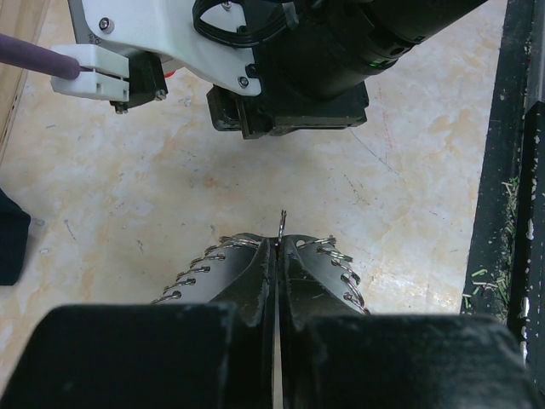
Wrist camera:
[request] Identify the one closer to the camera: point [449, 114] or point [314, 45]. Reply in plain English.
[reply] It looks like point [314, 45] is nearer.
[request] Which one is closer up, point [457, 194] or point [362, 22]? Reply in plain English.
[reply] That would be point [362, 22].
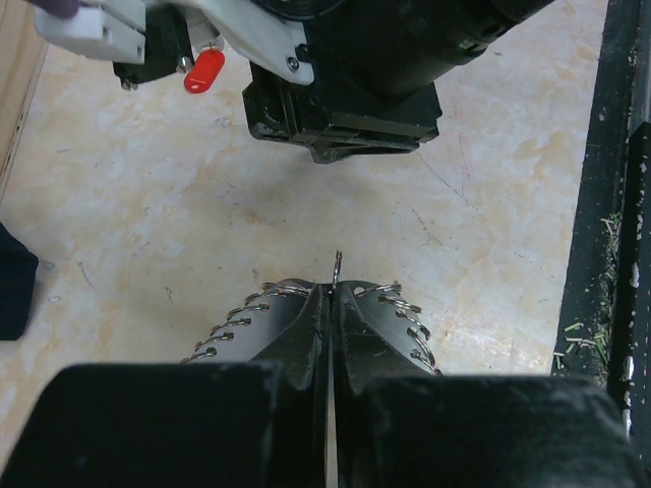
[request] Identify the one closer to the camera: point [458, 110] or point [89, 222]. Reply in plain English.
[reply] It looks like point [89, 222] is nearer.
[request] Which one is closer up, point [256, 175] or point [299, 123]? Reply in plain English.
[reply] That would be point [299, 123].
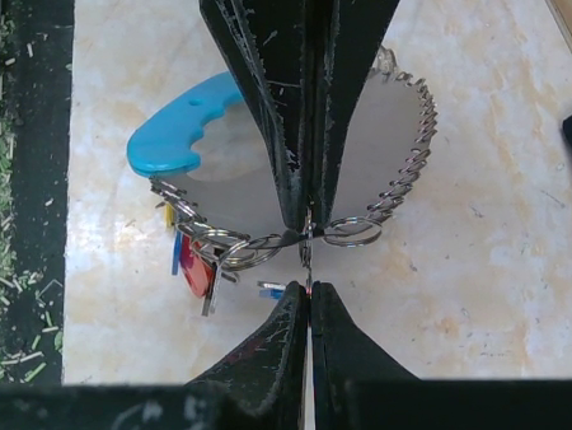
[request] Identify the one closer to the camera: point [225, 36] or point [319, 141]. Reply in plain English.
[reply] It looks like point [319, 141] is nearer.
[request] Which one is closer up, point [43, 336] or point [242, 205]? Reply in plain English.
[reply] That would be point [242, 205].
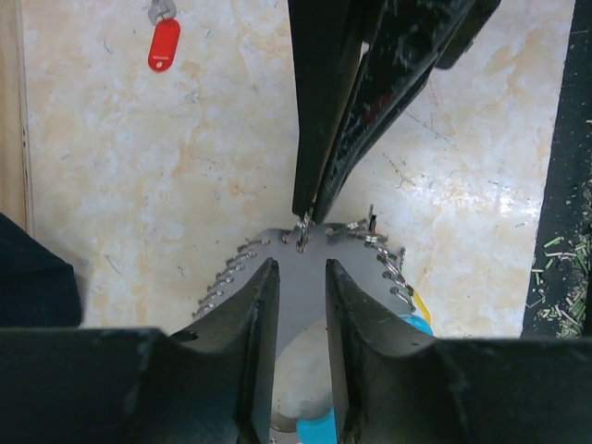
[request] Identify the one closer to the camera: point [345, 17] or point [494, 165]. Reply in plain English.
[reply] It looks like point [345, 17] is nearer.
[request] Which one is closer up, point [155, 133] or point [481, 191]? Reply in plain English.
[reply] That would be point [481, 191].
